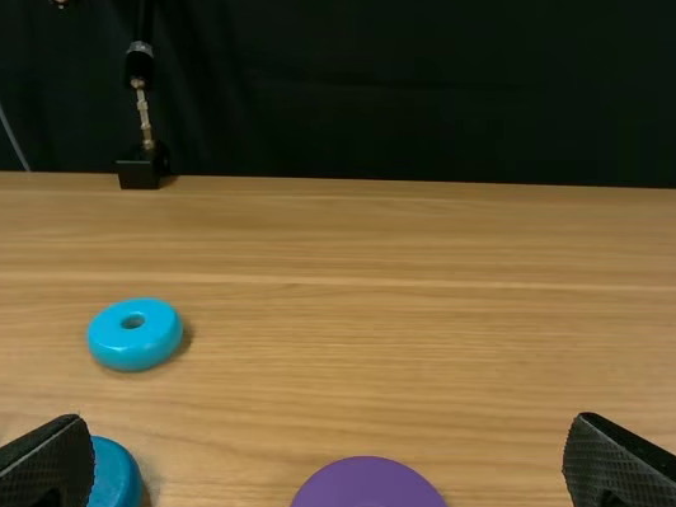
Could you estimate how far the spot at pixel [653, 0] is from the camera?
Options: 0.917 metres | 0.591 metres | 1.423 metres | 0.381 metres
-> 0.591 metres
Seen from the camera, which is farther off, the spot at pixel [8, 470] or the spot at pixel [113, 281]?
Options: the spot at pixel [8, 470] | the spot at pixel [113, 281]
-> the spot at pixel [113, 281]
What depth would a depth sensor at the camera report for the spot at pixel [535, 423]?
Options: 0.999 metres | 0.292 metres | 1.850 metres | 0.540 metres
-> 0.292 metres
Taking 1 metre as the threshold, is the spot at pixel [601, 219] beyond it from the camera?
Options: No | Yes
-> No
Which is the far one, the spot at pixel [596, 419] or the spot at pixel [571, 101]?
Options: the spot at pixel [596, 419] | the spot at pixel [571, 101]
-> the spot at pixel [571, 101]
